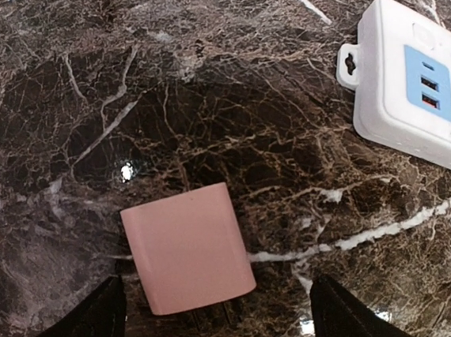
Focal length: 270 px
**How much do I need to move up or down, in my own frame, to center the gripper on the white cube socket? In inches, please. Use signs: + is up.**
3.1

**Sideways move to line up with the white cube socket, please. In inches, please. Use signs: + is right.**
3.5

**In the direction the gripper is pointing, how far off is the white cube socket? In inches, please.**
1.9

